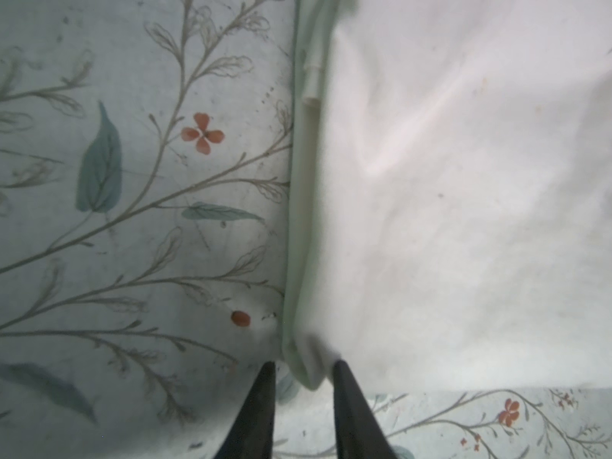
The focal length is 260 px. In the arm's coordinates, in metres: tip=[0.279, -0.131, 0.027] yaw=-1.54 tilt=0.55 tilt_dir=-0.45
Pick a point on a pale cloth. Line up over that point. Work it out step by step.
Pale cloth: pixel (480, 260)
Spot straight below the gripper: (290, 358)
Offset right in the image ≈ 0.080 m
Offset up in the image ≈ 0.039 m
Image right, in the arm's axes = (cos(yaw), sin(yaw)) = (cos(-1.54), sin(-1.54)) = (0.031, -1.000)
Image up, in the arm's axes = (-sin(yaw), cos(yaw)) = (1.000, 0.031)
Move = offset right * image right + offset up * image up = 0.080 * (0.031, -1.000) + 0.039 * (1.000, 0.031) = (0.041, -0.079) m
Goal = tip + move = (0.279, -0.131) + (0.041, -0.079) = (0.320, -0.210) m
Distance to move = sqrt(0.041^2 + (-0.079)^2) = 0.089 m
Lined up before the move (within 0.02 m)? 0.089 >= 0.02, so no
